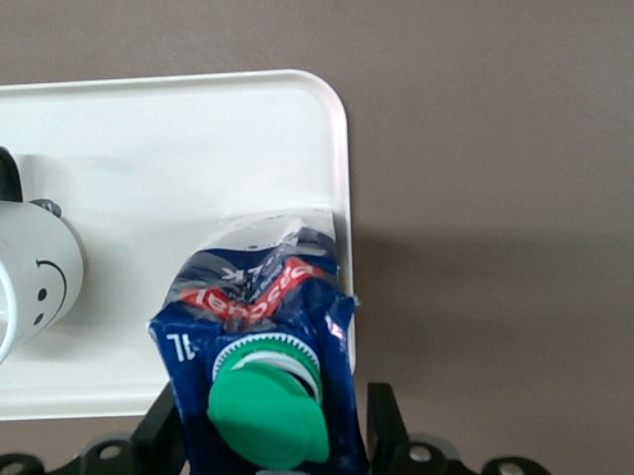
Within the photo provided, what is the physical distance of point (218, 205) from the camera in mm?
321

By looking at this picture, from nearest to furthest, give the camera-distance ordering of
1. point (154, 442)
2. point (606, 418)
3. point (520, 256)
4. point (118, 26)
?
point (154, 442), point (118, 26), point (520, 256), point (606, 418)

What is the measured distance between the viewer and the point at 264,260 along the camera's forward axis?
0.160m

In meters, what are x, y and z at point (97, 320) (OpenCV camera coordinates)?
(-0.149, 0.057, 0.336)

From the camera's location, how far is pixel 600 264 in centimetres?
33.0

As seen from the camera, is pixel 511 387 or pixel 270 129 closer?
pixel 270 129

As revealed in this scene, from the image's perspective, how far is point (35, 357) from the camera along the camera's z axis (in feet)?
1.125

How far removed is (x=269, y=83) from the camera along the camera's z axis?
12.05 inches

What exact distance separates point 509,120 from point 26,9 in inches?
12.19

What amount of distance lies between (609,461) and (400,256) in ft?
0.710

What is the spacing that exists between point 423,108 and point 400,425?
22.8 cm

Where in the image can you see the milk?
(267, 369)

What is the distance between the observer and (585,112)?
1.021ft

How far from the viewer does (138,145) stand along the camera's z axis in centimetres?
31.4

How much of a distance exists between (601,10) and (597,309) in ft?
0.630

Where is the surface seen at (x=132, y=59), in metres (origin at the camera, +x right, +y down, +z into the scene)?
(-0.115, -0.111, 0.306)

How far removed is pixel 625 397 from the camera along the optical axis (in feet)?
1.139

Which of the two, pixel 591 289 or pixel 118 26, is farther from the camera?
pixel 591 289
